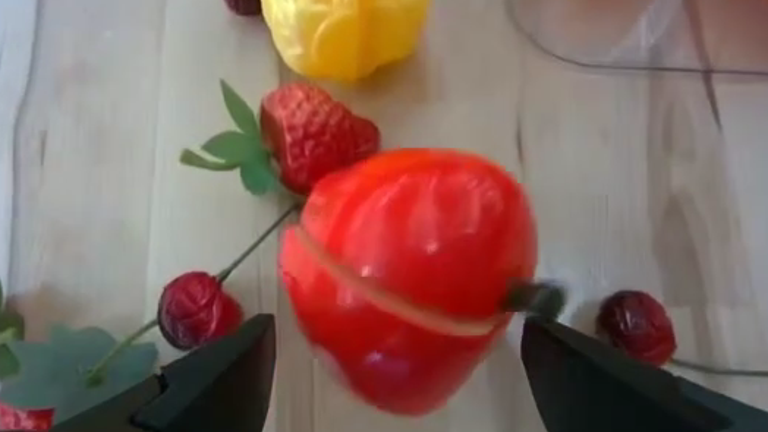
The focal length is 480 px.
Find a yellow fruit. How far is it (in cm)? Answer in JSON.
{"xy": [345, 27], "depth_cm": 12.3}
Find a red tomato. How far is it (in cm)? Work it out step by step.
Position in the image: (416, 220)
Edge pixels: (331, 360), (484, 160)
Span in the image = √((484 − 331)² + (360 − 160)²) = 252 px
Real span ≈ 5.0 cm
Depth = focal length × real span ÷ span in the image = 480 × 5.0 ÷ 252 = 9.5 cm
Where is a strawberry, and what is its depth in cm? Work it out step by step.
Position in the image: (309, 135)
Edge pixels: (261, 194), (309, 83)
Span in the image = √((309 − 261)² + (194 − 83)²) = 121 px
Real span ≈ 3.3 cm
Depth = focal length × real span ÷ span in the image = 480 × 3.3 ÷ 121 = 13.1 cm
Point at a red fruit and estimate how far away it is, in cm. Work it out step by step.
Position in the image: (198, 312)
Edge pixels: (160, 326), (225, 293)
Span in the image = √((225 − 160)² + (326 − 293)²) = 73 px
Real span ≈ 2.0 cm
Depth = focal length × real span ÷ span in the image = 480 × 2.0 ÷ 73 = 13.2 cm
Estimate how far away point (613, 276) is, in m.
0.13
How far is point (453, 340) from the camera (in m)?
0.09
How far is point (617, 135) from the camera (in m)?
0.14
